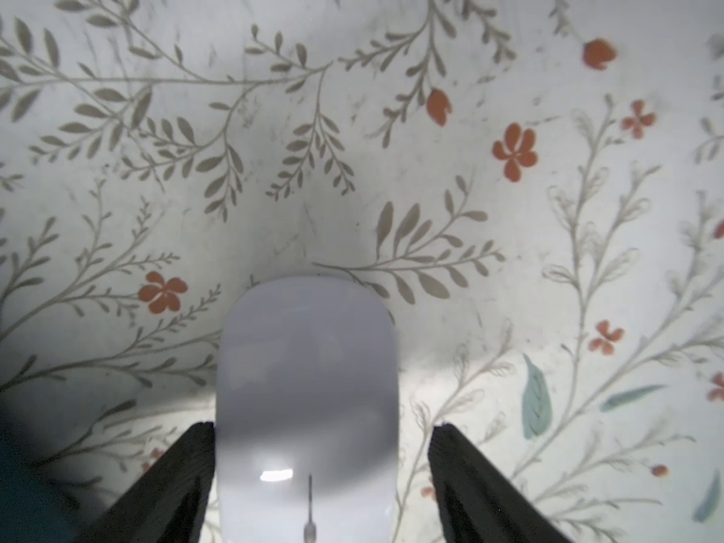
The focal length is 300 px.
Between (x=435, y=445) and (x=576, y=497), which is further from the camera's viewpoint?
(x=576, y=497)

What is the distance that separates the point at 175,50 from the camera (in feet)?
0.273

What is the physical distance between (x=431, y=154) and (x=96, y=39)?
10.6cm

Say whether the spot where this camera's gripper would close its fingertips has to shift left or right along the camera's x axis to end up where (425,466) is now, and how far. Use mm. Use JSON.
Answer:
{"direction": "right", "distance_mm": 35}

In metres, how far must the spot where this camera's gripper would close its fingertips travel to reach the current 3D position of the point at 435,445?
0.033

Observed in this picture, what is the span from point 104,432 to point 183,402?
0.029 meters

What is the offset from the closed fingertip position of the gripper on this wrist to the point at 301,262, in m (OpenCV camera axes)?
(-0.011, -0.052, 0.007)

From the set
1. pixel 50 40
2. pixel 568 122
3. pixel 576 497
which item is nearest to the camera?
pixel 50 40

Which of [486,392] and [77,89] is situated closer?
[77,89]

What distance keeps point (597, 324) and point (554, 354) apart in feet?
0.065

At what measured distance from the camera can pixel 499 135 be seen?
4.27 inches

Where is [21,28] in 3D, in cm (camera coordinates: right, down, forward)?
(-9.6, -6.4, 7.4)

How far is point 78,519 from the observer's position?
101 mm

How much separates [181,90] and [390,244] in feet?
0.261

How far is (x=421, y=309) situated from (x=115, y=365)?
10.8 centimetres

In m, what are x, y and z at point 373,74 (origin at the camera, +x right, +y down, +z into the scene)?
(0.003, -0.058, 0.096)

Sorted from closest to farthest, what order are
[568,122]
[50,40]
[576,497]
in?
[50,40] < [568,122] < [576,497]

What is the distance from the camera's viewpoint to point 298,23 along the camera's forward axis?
8.9 cm

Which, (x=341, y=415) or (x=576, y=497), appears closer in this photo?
(x=341, y=415)

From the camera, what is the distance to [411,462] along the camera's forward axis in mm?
126

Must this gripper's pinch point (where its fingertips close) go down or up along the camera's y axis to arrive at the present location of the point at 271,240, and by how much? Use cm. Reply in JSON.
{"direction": "up", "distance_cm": 5.9}

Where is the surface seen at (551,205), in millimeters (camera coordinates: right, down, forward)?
(66, -22, 117)

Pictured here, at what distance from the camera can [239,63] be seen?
8.8cm

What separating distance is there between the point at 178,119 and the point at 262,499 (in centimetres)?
10.9

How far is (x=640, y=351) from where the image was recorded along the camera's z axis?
0.137 m

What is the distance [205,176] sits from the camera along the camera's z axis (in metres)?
0.091

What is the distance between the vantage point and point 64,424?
95mm
